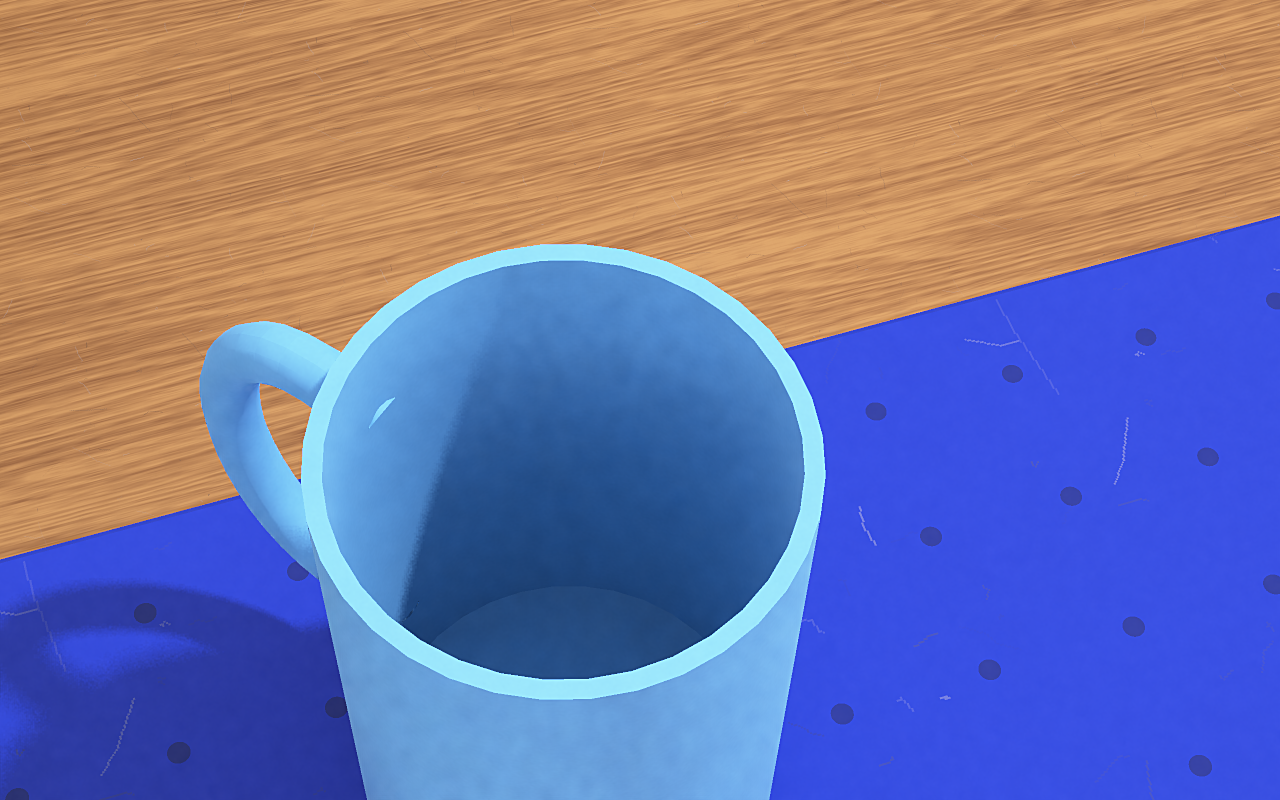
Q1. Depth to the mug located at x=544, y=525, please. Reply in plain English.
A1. Close to 42.7 cm.

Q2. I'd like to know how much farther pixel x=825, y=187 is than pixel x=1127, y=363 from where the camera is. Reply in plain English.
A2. My estimate is 112.5 cm.

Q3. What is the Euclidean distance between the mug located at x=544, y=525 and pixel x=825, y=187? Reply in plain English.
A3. About 120.1 cm apart.

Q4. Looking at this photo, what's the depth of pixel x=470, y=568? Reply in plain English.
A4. Looks like 43.0 cm.

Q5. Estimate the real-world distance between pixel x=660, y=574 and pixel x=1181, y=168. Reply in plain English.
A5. Roughly 125.9 cm.

